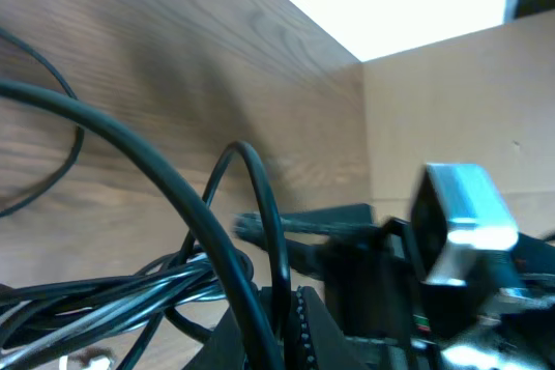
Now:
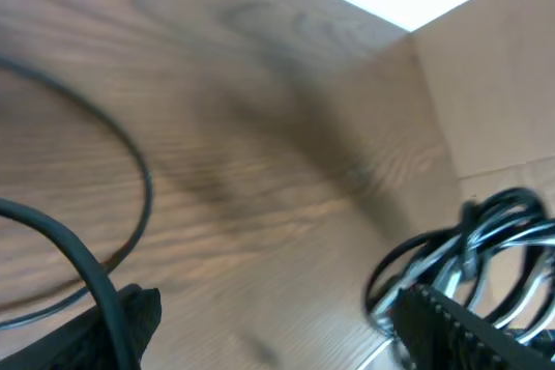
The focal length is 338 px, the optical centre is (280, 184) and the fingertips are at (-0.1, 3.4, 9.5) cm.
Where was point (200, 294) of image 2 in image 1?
[97, 216]
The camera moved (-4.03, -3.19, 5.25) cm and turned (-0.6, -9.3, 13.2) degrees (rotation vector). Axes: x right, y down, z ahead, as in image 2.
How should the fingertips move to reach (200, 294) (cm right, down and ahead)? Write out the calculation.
In image 1: (97, 216)
Lens distortion: small
Without the rotation = (97, 216) rotated by (0.6, 9.3, -13.2) degrees = (173, 243)
Disparity in y = 243 - 294 = -51 px
Pixels from centre = 243 - 184 = 59 px
Depth = (focal length * move down - pixels from centre * move ahead) / disparity = (338 * (-3.19) - 59 * 5.25) / (-51) = (-1078.22 - 309.75) / (-51) = -1387.97 / (-51) = 27.2 cm
Right of the camera = (x - centre x) * depth / focal length = (200 - 280) * 27.2 / 338 = -6.4 cm
Down from the camera = (y - centre y) * depth / focal length = (294 - 184) * 27.2 / 338 = 8.9 cm
Offset = (right, down, depth) - fingertips = (-6.4, 8.9, 27.2) - (-0.1, 3.4, 9.5) = (-6.3, 5.5, 17.7) cm
Between the fingers? no
